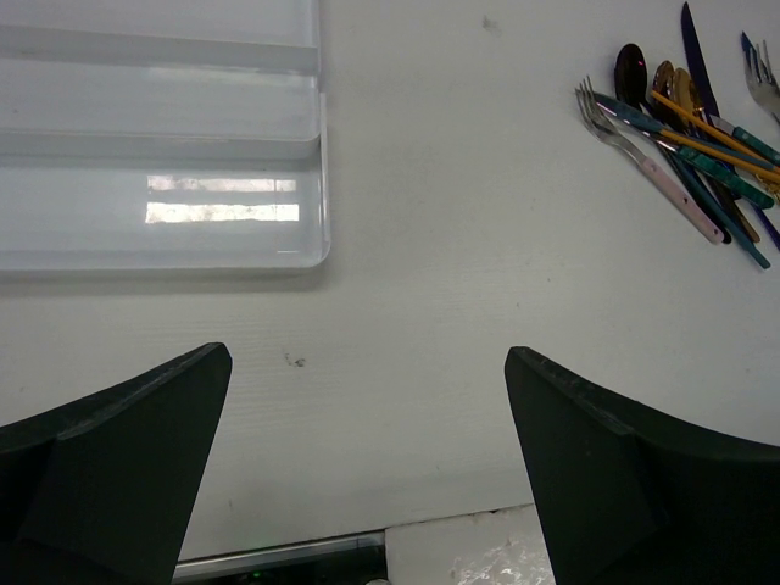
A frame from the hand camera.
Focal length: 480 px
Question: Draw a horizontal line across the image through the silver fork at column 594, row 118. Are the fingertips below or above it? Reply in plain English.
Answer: In the image, the fingertips are below the silver fork at column 594, row 118.

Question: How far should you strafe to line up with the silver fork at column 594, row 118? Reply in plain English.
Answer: From here, 0.201 meters right.

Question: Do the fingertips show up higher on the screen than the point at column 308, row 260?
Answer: No.

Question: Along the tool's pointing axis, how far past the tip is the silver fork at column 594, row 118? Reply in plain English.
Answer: 0.334 meters more.

